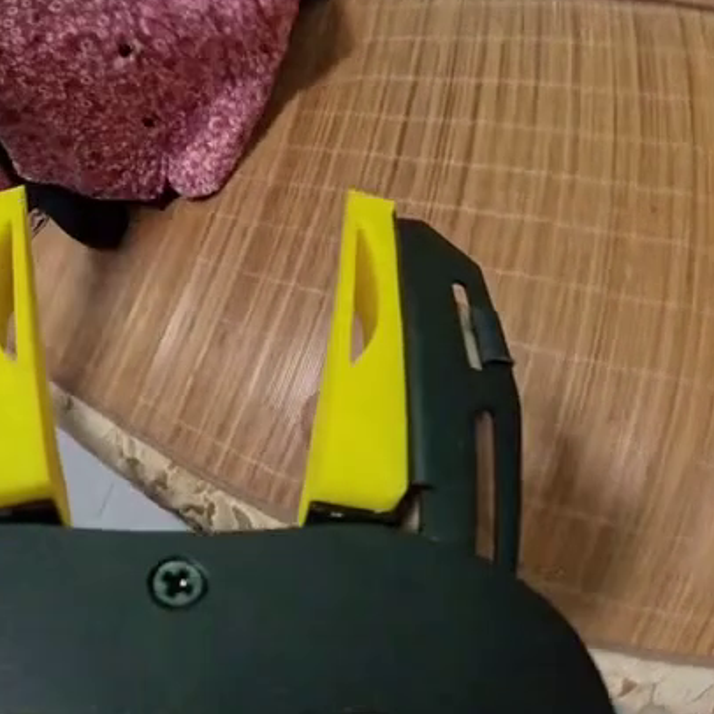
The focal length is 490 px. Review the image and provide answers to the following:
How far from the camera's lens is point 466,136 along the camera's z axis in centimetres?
62.1

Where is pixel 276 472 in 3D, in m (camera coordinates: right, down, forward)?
(-0.097, 0.151, 0.646)

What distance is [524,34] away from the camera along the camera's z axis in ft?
1.99

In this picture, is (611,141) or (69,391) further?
(69,391)

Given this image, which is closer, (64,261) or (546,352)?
(546,352)

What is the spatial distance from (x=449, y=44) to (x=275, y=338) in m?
0.50

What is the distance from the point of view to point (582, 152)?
1.864 ft

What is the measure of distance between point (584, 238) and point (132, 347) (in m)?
0.68

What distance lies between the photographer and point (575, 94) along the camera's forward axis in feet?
1.90

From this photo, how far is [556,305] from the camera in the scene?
563 mm

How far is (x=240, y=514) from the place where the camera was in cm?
64.2

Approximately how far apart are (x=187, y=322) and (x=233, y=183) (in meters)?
0.24

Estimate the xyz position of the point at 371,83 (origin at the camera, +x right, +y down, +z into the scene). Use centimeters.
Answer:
(4.3, -40.3, 68.2)

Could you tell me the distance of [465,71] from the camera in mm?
632

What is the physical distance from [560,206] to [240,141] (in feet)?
1.56

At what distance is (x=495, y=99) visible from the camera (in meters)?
0.61

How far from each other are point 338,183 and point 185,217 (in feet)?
0.92

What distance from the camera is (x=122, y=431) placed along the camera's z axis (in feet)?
2.46

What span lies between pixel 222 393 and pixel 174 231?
297mm

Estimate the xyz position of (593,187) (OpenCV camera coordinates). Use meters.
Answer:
(0.296, -0.179, 0.560)
